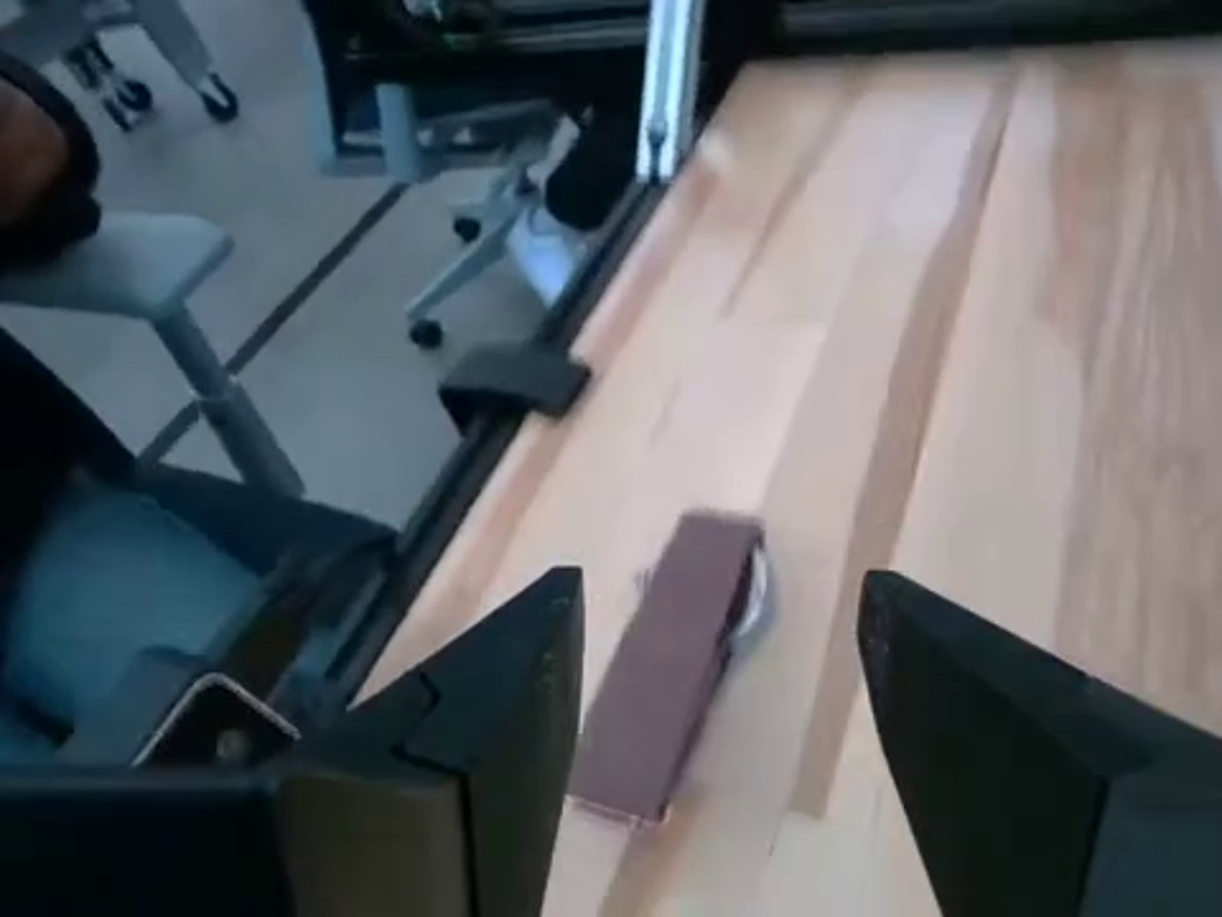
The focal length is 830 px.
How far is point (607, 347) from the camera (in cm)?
32.9
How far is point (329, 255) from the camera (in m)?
1.830
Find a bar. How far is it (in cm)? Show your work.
Position in the image: (683, 668)
Edges: (595, 811), (749, 518)
Apparent span = √((749 - 595)² + (811 - 518)²) = 331 px
Actual span ≈ 9.0 cm
Depth = focal length × actual span / apparent span = 830 × 9.0 / 331 = 22.6 cm
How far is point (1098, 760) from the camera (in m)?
0.060
